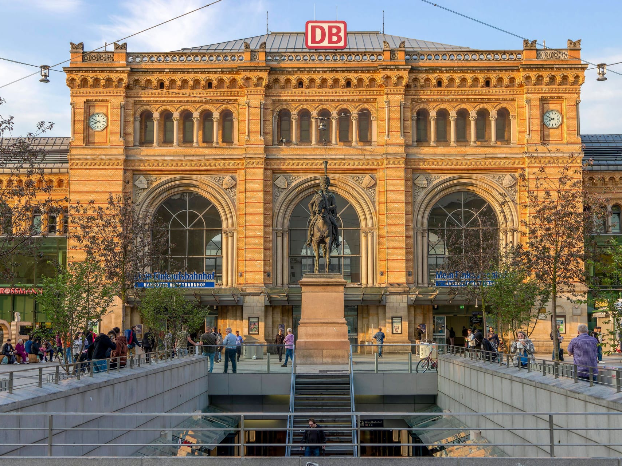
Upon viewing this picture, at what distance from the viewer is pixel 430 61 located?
4400 cm

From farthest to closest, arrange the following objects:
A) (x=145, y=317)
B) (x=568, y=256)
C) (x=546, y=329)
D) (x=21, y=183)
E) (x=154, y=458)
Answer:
(x=546, y=329), (x=145, y=317), (x=568, y=256), (x=21, y=183), (x=154, y=458)

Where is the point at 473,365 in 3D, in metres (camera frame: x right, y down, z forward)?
(4.65, 3.80, 22.79)

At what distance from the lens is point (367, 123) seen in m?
44.7

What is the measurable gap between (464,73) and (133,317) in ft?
74.0

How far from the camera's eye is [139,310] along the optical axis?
39.9m

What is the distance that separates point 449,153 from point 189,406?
2411 cm

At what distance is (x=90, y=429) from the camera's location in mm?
11684

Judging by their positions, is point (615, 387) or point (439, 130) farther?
point (439, 130)

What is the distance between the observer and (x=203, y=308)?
1592 inches

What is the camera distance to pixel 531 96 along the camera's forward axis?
43569 millimetres

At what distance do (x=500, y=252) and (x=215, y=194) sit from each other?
51.9ft

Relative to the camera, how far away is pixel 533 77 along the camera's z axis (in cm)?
4354

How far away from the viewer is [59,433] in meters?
14.0

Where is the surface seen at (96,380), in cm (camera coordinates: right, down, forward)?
(-464, 318, 1728)

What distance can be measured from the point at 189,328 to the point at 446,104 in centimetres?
1955

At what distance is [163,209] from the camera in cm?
4457

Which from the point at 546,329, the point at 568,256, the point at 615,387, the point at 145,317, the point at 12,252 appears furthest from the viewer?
the point at 546,329

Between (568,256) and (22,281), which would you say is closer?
(568,256)

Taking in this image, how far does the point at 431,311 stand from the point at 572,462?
1297 inches

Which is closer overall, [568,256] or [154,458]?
[154,458]

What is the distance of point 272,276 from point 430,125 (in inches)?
477

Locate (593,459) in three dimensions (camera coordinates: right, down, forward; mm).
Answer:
(3869, 3108, 10856)
